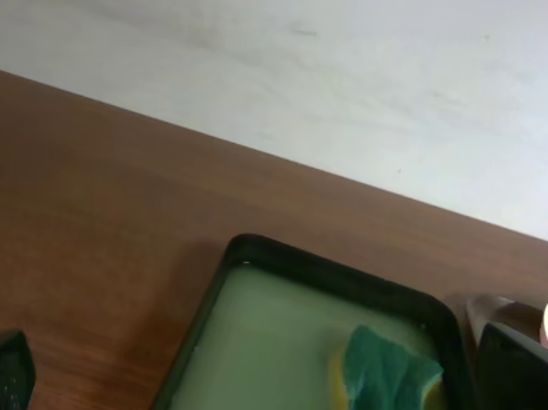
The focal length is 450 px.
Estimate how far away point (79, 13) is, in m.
0.603
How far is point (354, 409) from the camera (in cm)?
27.5
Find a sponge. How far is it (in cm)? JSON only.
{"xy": [384, 378], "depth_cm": 29.5}
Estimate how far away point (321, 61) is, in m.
0.583
